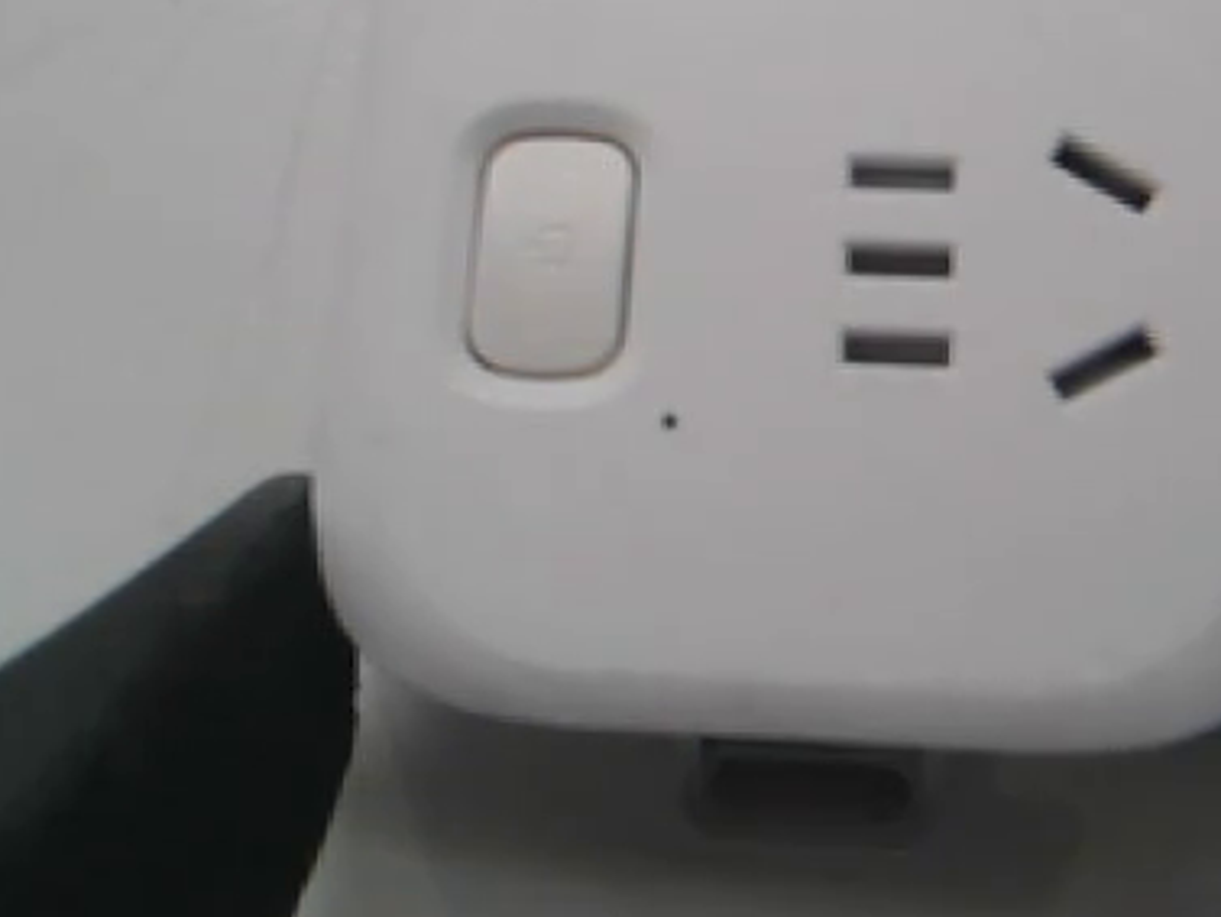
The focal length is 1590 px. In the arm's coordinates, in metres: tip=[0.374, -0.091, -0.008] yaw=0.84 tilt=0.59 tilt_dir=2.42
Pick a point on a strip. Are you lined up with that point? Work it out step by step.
Strip: at (811, 8)
Spot straight below the gripper: (826, 651)
Offset right in the picture ~ 0.000 m
Offset up in the picture ~ 0.040 m
Picture right, in the arm's axes = (cos(yaw), sin(yaw)) = (cos(0.84), sin(0.84)) = (0.667, 0.745)
Picture up, in the arm's axes = (-sin(yaw), cos(yaw)) = (-0.745, 0.667)
Move = offset right * picture right + offset up * picture up = 0.000 * (0.667, 0.745) + 0.040 * (-0.745, 0.667) = (-0.030, 0.027) m
Target = tip + move = (0.374, -0.091) + (-0.030, 0.027) = (0.344, -0.064) m
Length of the move = sqrt((-0.030)**2 + 0.027**2) = 0.040 m
Lined up (within 0.02 m)? 0.040 >= 0.02, so no
